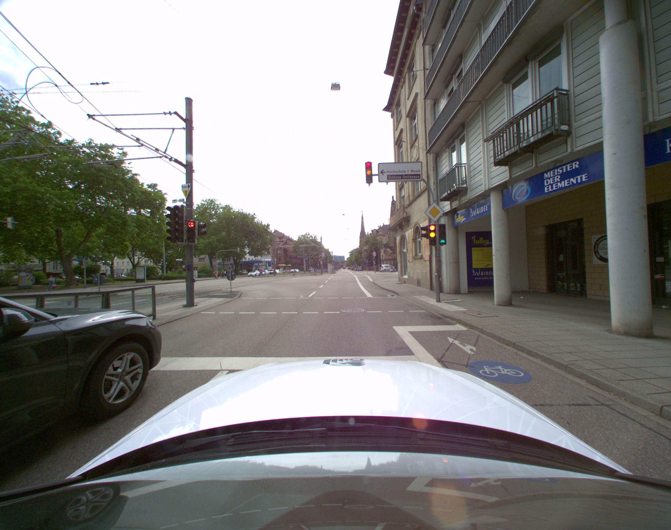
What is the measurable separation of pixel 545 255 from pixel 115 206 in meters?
38.9

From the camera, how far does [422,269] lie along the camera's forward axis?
1523 centimetres

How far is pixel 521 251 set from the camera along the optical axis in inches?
477

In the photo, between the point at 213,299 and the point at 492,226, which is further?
the point at 213,299

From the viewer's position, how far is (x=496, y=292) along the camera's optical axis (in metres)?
8.47

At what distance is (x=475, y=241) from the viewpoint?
1227 centimetres

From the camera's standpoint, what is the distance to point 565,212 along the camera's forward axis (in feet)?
32.7

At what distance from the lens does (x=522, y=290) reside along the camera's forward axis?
11.9 m

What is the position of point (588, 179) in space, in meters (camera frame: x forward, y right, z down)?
(5.72, 5.66, -1.89)

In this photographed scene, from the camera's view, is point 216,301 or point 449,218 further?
point 449,218

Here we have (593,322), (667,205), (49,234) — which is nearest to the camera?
(593,322)

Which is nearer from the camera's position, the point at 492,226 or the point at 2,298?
the point at 2,298

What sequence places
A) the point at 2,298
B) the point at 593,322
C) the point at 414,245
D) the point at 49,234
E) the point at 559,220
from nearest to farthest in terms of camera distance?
the point at 2,298 < the point at 593,322 < the point at 559,220 < the point at 414,245 < the point at 49,234

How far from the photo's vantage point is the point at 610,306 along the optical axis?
16.0ft

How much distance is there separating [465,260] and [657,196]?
6.10 m

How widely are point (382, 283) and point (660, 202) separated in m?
15.3

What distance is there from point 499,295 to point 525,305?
78 cm

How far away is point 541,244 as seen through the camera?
1124cm

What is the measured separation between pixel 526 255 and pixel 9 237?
5332 cm

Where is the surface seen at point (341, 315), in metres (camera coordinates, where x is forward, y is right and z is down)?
(7.65, 0.04, 1.56)

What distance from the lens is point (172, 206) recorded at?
9.24 meters

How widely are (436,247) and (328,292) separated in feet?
21.1

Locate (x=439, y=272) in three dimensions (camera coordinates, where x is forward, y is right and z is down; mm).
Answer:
(12681, 5028, 444)
